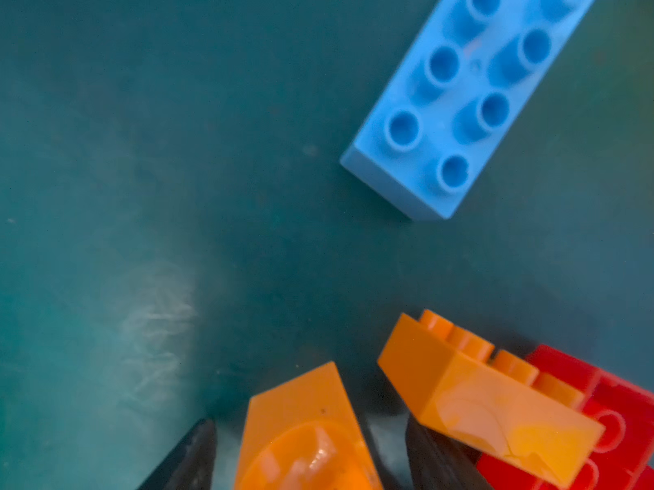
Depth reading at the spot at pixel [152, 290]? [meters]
0.084 meters
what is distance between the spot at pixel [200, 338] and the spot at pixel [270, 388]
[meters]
0.029 meters
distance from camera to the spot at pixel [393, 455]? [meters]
0.101 meters
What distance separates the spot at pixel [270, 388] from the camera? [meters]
0.092 meters
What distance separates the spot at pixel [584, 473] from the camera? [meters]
0.085 meters
